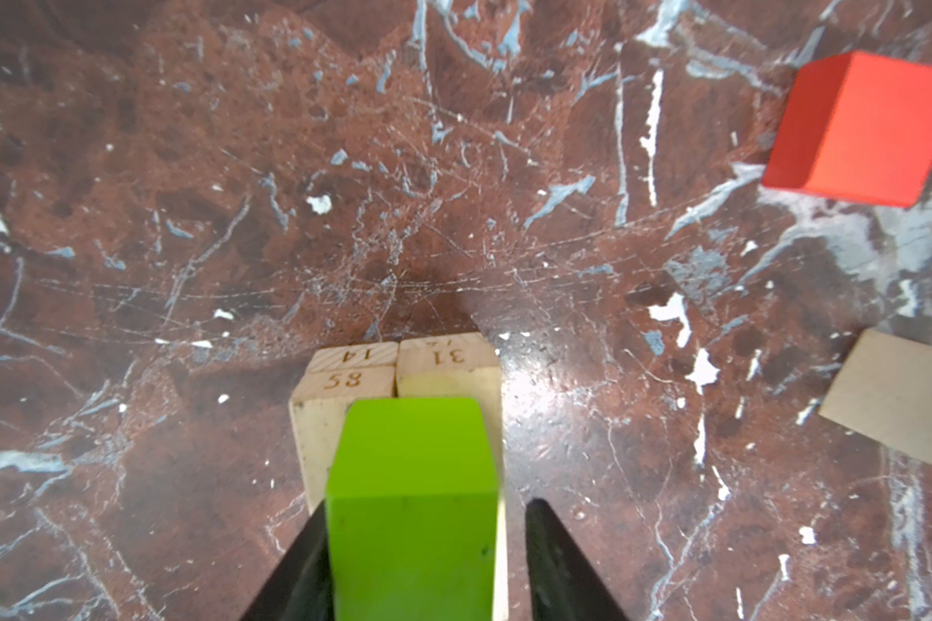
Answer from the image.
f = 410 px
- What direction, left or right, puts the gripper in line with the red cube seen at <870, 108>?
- right
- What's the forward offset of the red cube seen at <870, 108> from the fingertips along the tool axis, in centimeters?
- 4.3 centimeters
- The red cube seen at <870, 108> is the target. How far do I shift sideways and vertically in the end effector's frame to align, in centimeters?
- right: 10.4 centimeters, up: 8.1 centimeters
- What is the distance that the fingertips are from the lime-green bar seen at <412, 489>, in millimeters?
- 33 millimeters
